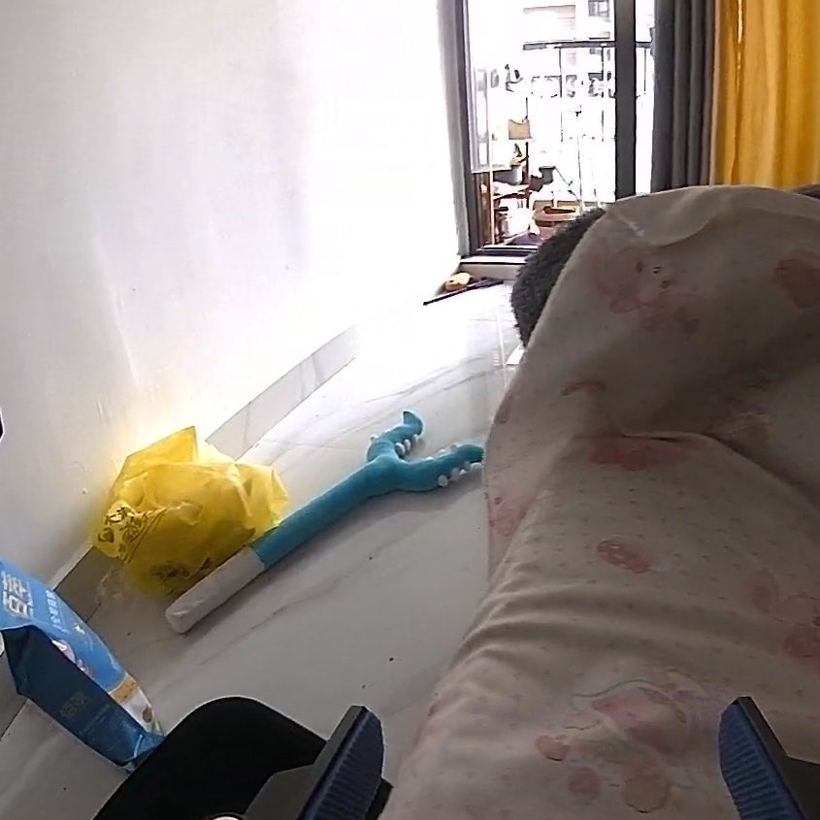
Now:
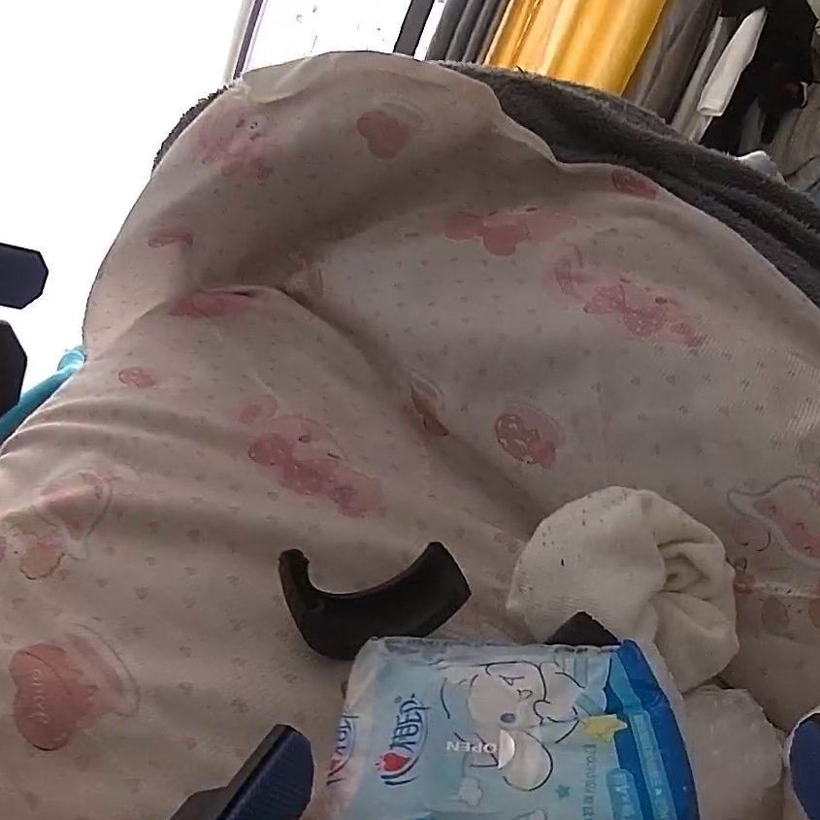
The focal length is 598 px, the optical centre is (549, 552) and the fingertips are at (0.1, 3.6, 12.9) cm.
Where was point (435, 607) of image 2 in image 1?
out of view
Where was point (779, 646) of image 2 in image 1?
out of view
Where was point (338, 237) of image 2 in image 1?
[761, 382]
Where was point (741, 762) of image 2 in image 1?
out of view
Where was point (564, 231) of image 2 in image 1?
out of view
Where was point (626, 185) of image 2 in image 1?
out of view
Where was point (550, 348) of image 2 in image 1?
out of view
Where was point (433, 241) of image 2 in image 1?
out of view
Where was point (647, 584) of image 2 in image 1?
out of view
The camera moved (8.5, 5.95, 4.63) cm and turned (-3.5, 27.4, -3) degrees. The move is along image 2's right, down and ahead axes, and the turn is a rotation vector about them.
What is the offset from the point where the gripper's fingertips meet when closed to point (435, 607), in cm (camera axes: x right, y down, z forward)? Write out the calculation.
Match in image 1: out of view, so can't triangulate
Depth ~ 15.8 cm
Right of the camera = (x - centre x) * depth / focal length = (435 - 549) * 15.8 / 598 = -3.0 cm
Down from the camera = (y - centre y) * depth / focal length = (607 - 552) * 15.8 / 598 = 1.5 cm
From the fingertips = (right, down, depth) - fingertips = (-3.0, 1.5, 15.8) - (0.1, 3.6, 12.9) = (-3.1, -2.1, 2.9) cm
Is that point where the fingertips would close? no
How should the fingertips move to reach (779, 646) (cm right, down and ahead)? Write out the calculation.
Match in image 1: out of view, so can't triangulate
Depth ~ 18.7 cm
Right of the camera ~ 7.7 cm
Down from the camera ~ 3.2 cm
From the fingertips = (right, down, depth) - fingertips = (7.7, 3.2, 18.7) - (0.1, 3.6, 12.9) = (7.6, -0.4, 5.8) cm
Is that point where the fingertips would close? no
